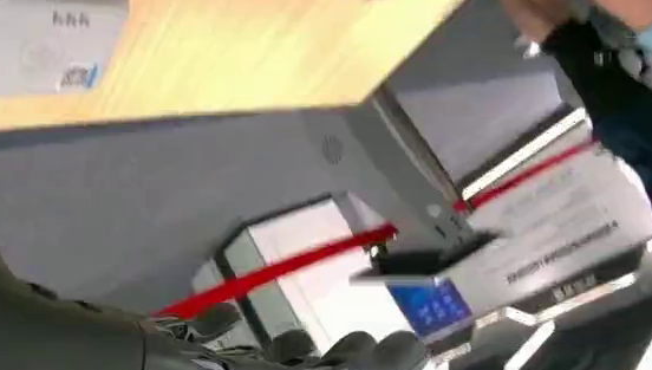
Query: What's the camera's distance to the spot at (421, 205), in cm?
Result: roughly 156.0 centimeters
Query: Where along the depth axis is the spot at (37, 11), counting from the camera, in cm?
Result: roughly 28.3 centimeters
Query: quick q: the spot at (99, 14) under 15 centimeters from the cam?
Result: no
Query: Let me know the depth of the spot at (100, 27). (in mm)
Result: roughly 320 millimeters
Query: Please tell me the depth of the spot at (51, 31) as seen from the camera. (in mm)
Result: roughly 300 millimeters
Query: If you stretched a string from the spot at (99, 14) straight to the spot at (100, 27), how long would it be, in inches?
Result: roughly 0.4 inches
